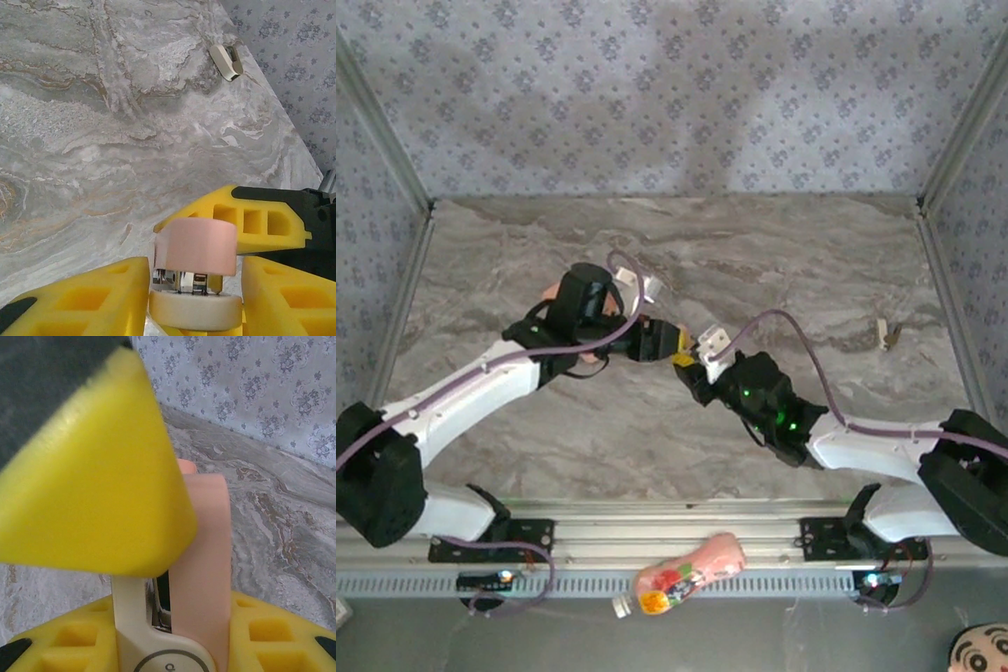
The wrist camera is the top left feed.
Prompt: The stapler at column 194, row 251 vs the spot at pixel column 227, row 133: is the first one nearer the camera?
1: No
2: Yes
Response: 2

Prompt: The spot at pixel column 212, row 234 vs the spot at pixel column 253, row 194: is the first one nearer the camera?
1: No
2: Yes
Response: 2

Prompt: The spot at pixel column 296, row 261 vs the spot at pixel column 108, row 17: is the first one nearer the camera?
1: Yes
2: No
Response: 1

Prompt: The spot at pixel column 19, row 94 vs the spot at pixel column 208, row 115: is the first one nearer the camera?
1: No
2: Yes
Response: 2

Prompt: Distance between the stapler at column 194, row 251 and the spot at pixel column 253, row 194 please
1: 0.10m
2: 0.17m
3: 0.31m
4: 0.06m
Response: 4

Prompt: What is the distance between the spot at pixel column 212, row 234 and the spot at pixel column 296, row 261, measured point to point?
1: 0.08m
2: 0.04m
3: 0.06m
Response: 1

